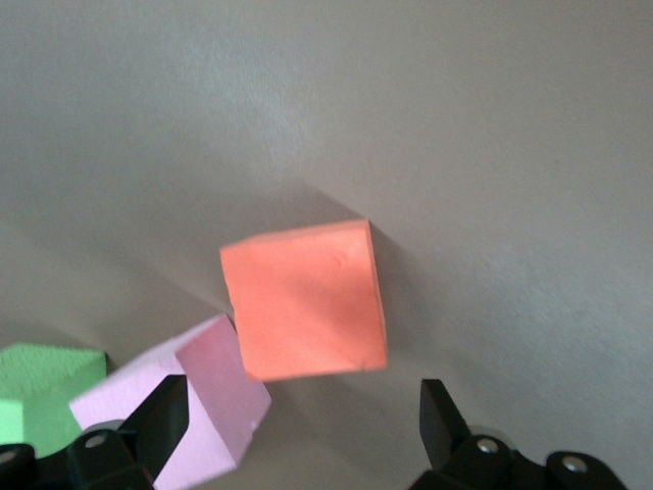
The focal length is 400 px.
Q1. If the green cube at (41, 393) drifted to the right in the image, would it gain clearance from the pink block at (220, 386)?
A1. no

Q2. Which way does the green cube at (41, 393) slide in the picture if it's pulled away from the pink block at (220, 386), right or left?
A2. left

